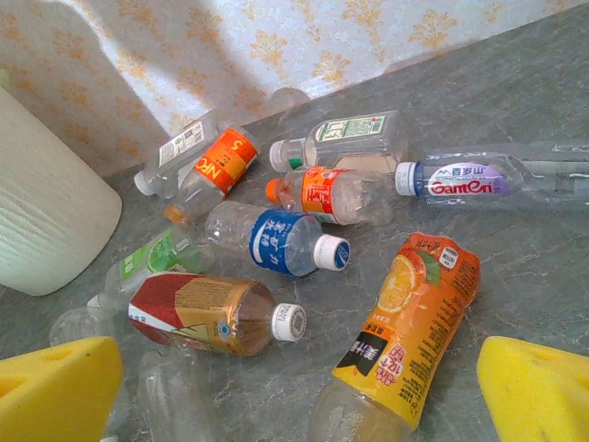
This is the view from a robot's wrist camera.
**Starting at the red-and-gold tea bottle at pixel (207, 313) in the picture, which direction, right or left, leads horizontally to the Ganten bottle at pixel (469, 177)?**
right

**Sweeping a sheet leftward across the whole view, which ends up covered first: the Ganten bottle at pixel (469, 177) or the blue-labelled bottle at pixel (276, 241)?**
the Ganten bottle

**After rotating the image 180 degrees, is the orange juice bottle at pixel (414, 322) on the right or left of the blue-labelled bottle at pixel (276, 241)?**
left

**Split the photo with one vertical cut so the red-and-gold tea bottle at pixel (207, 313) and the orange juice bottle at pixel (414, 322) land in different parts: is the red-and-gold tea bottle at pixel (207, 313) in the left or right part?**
left

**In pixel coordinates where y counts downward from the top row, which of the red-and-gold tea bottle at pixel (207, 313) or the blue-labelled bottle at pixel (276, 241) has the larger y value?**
the red-and-gold tea bottle

